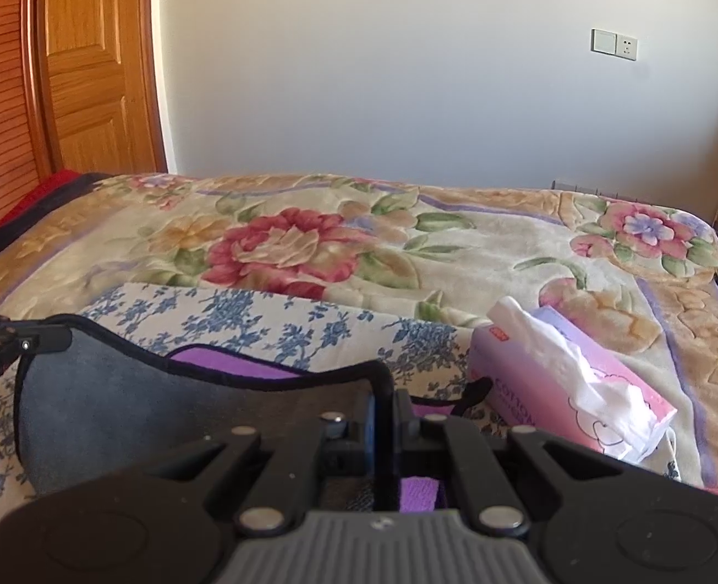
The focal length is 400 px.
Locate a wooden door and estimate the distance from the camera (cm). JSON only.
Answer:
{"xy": [95, 53], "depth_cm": 123.8}

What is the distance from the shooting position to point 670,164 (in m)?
1.154

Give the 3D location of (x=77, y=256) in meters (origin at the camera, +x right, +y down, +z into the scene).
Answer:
(-0.526, -0.069, 0.627)

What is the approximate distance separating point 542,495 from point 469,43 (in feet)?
5.022

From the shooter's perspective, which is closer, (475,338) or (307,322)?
(475,338)

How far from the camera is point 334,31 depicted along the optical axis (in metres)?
1.349

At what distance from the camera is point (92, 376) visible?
216 millimetres

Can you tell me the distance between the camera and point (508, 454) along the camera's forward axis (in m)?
0.079

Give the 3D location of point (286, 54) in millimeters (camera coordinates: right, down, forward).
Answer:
(-310, -971, 1453)

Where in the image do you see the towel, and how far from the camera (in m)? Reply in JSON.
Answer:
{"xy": [160, 410], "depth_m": 0.199}

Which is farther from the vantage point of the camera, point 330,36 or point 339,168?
point 339,168

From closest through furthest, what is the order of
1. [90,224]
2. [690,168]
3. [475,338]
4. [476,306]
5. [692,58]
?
[475,338] < [476,306] < [90,224] < [692,58] < [690,168]

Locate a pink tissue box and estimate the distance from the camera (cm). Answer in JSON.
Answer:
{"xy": [573, 388], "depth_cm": 22.5}

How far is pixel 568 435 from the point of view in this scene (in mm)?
227

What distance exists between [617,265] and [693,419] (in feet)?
1.054

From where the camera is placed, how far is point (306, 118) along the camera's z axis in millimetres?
1582

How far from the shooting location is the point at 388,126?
1.496 metres

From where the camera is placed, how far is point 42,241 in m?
0.636

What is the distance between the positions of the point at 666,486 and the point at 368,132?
162.6cm

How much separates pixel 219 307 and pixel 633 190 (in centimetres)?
150.9
